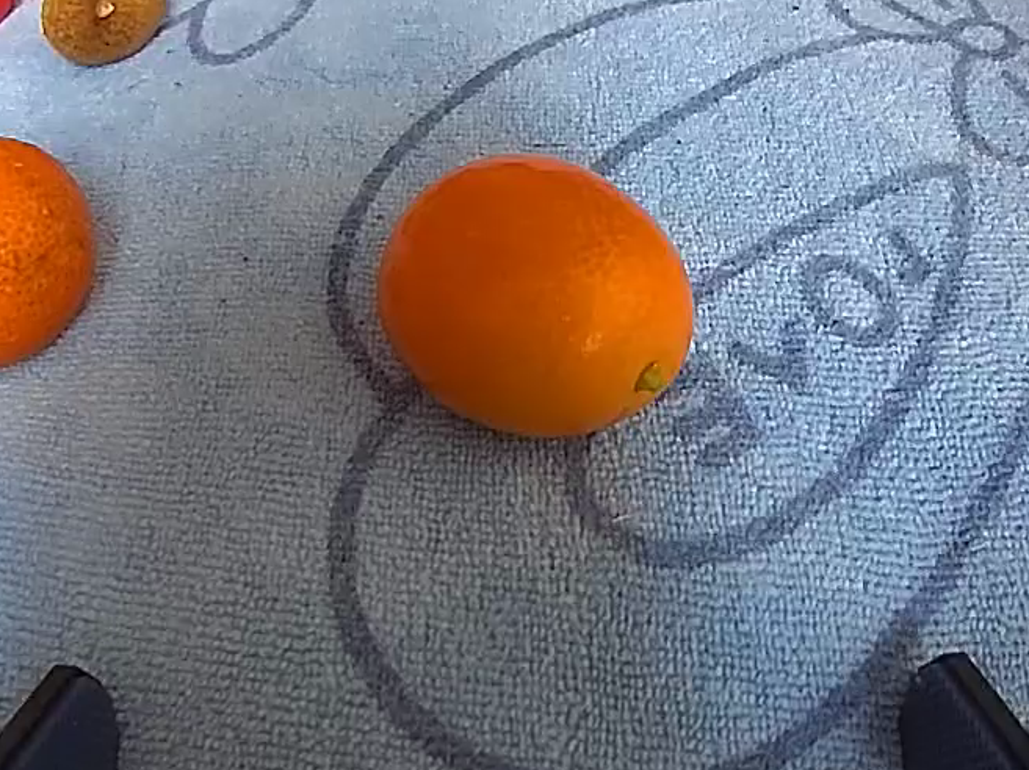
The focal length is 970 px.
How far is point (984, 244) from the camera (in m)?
0.148
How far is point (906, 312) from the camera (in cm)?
14.1
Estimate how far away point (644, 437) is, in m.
0.131
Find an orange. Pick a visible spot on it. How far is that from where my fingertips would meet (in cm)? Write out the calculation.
Where the fingertips would meet: pixel (519, 661), depth ≈ 12.9 cm
Orange: pixel (530, 293), depth ≈ 11.4 cm
Forward = object depth - fingertip depth = 11.4 - 12.9 = -1.5 cm
Right of the fingertips ≈ 0.1 cm
Down from the fingertips ≈ -4.9 cm
Distance = √(forward² + right² + down²) = √((-1.5)² + 0.1² + (-4.9)²) = 5.1 cm
